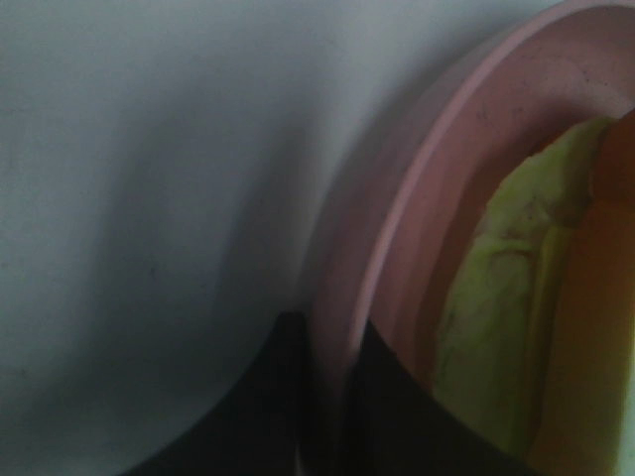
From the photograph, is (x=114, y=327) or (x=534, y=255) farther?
(x=534, y=255)

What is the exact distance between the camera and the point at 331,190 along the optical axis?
133 mm

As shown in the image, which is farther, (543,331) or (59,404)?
(543,331)

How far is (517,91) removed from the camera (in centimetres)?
13.7

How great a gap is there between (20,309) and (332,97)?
0.087 m

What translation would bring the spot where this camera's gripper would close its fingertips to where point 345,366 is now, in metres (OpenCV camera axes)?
(0.005, -0.004, -0.029)

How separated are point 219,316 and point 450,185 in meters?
0.070

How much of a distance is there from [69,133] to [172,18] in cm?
3.3

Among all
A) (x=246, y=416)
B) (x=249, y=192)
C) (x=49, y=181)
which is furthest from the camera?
(x=249, y=192)

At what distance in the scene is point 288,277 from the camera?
0.128 meters

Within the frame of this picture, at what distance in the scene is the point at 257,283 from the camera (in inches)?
4.87

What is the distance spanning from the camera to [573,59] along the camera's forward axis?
0.463 ft

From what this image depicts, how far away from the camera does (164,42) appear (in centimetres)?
10.9

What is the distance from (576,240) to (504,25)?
0.081 metres

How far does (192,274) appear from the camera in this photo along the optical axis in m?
0.115

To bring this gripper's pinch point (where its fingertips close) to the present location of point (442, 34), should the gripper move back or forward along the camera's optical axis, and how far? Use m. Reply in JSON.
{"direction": "forward", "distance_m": 0.030}

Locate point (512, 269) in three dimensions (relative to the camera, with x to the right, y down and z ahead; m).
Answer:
(0.051, 0.013, 0.130)

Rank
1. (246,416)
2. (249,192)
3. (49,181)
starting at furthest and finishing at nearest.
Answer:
(249,192)
(49,181)
(246,416)

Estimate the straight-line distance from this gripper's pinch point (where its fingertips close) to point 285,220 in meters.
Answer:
0.033

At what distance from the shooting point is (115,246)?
0.106 meters

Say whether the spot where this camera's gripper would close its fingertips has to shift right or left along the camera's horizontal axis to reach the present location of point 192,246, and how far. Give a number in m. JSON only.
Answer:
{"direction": "left", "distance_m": 0.029}

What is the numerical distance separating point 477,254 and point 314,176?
48 millimetres

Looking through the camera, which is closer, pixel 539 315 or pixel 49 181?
pixel 49 181

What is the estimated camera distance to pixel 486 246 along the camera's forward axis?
13.1cm

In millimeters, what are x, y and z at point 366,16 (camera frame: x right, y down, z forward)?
(13, -55, 136)

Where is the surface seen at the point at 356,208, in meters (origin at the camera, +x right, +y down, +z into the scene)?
(0.008, -0.002, 0.102)
